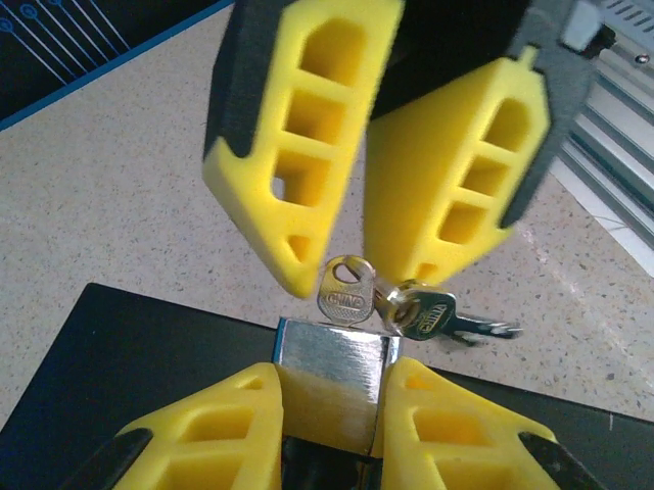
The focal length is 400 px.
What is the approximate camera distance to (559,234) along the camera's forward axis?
29.0 cm

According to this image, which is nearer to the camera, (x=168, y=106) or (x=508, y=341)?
(x=508, y=341)

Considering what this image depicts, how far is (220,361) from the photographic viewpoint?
0.415 ft

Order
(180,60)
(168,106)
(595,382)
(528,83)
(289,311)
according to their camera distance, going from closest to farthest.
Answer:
(528,83), (595,382), (289,311), (168,106), (180,60)

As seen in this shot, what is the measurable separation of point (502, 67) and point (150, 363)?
0.131 meters

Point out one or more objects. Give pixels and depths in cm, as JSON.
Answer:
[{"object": "speckled beige desk", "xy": [124, 184], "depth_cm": 44.4}, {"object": "thin silvery metal key", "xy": [346, 292], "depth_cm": 9.8}, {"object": "rectangular black box", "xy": [134, 369], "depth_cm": 13.2}, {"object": "small yellowish-brass metal padlock", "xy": [329, 361], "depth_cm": 8.9}]

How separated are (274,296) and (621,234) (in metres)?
0.269

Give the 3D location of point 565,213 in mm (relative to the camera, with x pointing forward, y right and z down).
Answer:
(295, 178, -23)

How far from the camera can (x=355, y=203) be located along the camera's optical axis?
13.77 inches

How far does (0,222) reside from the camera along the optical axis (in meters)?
0.475

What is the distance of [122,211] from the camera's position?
425 millimetres

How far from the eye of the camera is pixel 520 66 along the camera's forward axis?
8.0 cm

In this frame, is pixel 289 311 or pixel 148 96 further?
pixel 148 96

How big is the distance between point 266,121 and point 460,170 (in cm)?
4.3

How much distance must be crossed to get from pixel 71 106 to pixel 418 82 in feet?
1.980

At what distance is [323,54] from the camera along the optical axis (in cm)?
7.6

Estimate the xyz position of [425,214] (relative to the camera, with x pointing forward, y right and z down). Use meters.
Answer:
(0.091, 0.023, -0.007)

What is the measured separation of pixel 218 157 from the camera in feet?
0.233
